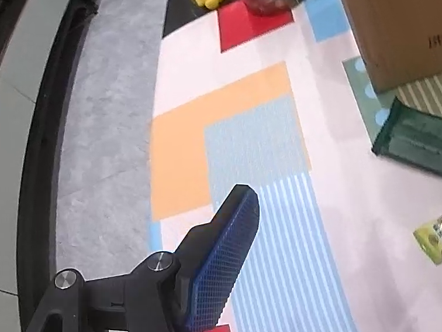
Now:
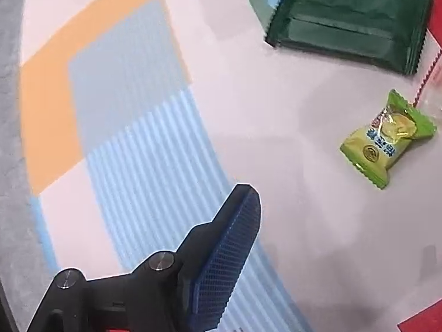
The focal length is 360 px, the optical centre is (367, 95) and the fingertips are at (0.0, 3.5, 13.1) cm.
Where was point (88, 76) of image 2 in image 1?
[223, 144]
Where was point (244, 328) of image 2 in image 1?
out of view
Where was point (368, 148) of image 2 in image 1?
[432, 236]
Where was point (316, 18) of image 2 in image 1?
[409, 139]
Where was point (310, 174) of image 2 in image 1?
[388, 246]
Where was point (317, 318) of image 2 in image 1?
out of view
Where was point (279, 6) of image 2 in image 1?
[384, 125]
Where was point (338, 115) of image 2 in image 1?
[415, 210]
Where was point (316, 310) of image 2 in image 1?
out of view
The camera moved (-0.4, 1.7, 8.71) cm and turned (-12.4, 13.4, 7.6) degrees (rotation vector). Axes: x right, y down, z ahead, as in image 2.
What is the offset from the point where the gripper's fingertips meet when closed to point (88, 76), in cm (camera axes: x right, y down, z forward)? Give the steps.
Match in image 1: (223, 144)
Lens distortion: too large to triangulate
Depth ≈ 21.2 cm
Right of the camera ≈ -21.1 cm
Down from the camera ≈ -1.4 cm
From the fingertips = (right, down, depth) - fingertips = (-21.1, -1.4, 21.2) - (0.0, 3.5, 13.1) = (-21.1, -4.9, 8.1) cm
Between the fingers? no
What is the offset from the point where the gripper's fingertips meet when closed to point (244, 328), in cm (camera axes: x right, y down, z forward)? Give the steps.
Match in image 1: out of view, so can't triangulate
Depth ≈ 16.4 cm
Right of the camera ≈ -7.0 cm
Down from the camera ≈ 13.2 cm
From the fingertips = (right, down, depth) - fingertips = (-7.0, 13.2, 16.4) - (0.0, 3.5, 13.1) = (-7.0, 9.7, 3.3) cm
Between the fingers? no
